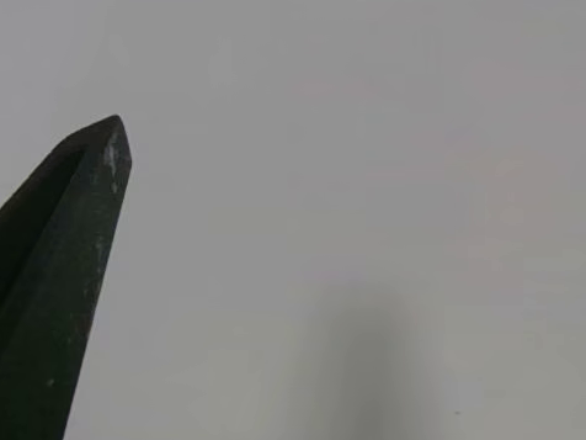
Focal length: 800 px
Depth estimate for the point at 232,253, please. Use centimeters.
approximately 23.3 cm
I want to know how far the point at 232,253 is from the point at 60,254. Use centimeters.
approximately 13.6 cm
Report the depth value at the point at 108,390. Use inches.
approximately 8.1 in
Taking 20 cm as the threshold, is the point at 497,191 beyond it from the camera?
yes
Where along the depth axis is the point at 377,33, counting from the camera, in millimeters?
approximately 298 mm
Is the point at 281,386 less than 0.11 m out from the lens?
no
